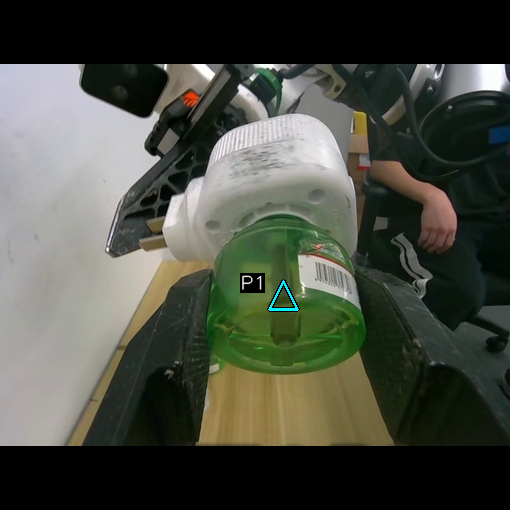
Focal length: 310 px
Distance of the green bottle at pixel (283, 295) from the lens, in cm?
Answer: 6.8 cm
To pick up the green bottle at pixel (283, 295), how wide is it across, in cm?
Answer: 3.7 cm
